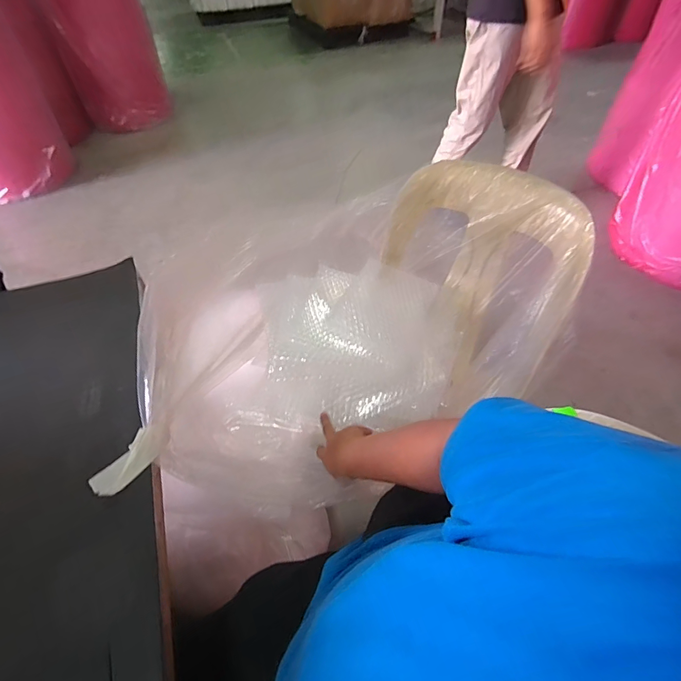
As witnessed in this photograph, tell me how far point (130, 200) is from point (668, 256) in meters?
2.631

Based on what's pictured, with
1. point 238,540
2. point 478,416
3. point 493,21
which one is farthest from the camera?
point 493,21

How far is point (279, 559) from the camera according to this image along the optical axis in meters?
0.847

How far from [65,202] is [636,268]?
2859 millimetres

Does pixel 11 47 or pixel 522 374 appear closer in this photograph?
pixel 522 374

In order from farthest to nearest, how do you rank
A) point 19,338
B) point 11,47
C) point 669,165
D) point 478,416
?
point 11,47
point 669,165
point 19,338
point 478,416

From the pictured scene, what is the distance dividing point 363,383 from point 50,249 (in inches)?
75.53

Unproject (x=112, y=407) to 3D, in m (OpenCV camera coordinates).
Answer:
(-0.314, 0.092, 0.528)

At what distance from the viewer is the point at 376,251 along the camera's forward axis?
0.889 meters

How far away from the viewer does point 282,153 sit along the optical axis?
2.367m

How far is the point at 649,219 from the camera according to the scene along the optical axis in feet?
4.905

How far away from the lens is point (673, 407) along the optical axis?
1.237m

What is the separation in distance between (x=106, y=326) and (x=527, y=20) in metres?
1.403

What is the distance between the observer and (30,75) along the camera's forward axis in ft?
6.251

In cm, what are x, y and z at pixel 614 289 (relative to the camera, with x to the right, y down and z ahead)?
(103.3, -19.1, 144.6)

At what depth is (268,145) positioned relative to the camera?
2455 mm

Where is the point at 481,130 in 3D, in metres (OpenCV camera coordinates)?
(0.530, -0.792, 1.447)

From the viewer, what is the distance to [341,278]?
0.844 meters

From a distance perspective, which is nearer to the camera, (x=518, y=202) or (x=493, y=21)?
(x=518, y=202)

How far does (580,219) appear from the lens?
0.621 meters

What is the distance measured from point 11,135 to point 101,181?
44.0 centimetres

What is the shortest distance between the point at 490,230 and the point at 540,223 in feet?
0.323

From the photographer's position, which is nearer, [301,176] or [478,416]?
[478,416]
